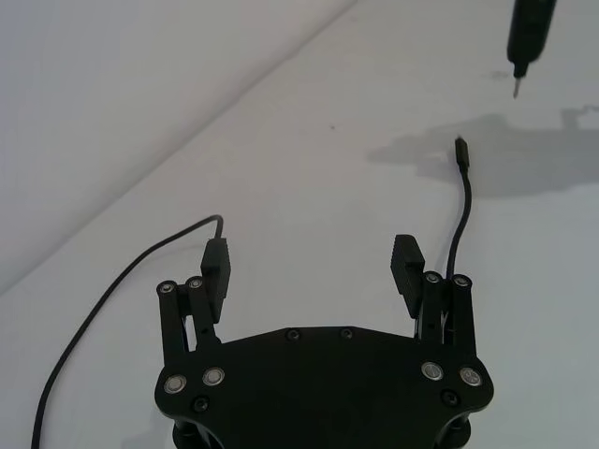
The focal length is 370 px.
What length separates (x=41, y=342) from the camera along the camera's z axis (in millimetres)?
368

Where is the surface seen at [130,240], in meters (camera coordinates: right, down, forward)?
(-0.196, 0.017, 0.428)

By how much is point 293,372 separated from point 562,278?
25.7 cm

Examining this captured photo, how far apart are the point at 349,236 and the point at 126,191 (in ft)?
1.068

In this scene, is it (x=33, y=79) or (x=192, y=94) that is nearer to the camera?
(x=33, y=79)

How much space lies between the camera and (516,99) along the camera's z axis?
1.349 ft

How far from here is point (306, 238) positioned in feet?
1.175

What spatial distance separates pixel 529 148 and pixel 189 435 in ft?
1.278

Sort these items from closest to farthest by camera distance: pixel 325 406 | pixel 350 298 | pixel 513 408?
pixel 325 406 → pixel 513 408 → pixel 350 298

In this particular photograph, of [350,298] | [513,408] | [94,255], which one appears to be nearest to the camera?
[513,408]

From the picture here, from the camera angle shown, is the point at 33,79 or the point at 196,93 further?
the point at 196,93

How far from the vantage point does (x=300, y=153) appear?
0.459 m

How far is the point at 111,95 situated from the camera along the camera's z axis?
453 mm

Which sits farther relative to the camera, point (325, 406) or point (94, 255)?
point (94, 255)

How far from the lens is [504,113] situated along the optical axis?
15.82 inches

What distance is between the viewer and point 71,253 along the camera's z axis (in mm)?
442

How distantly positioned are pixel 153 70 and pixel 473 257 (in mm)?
447

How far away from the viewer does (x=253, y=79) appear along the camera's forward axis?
24.44 inches

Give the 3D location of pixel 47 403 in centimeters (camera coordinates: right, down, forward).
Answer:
(-22.5, 15.9, 32.7)

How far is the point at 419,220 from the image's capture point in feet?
1.110

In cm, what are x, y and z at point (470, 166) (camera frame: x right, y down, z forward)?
(17.2, -5.9, 36.6)

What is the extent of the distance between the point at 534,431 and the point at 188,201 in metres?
0.384

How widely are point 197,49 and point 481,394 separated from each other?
55.7 cm
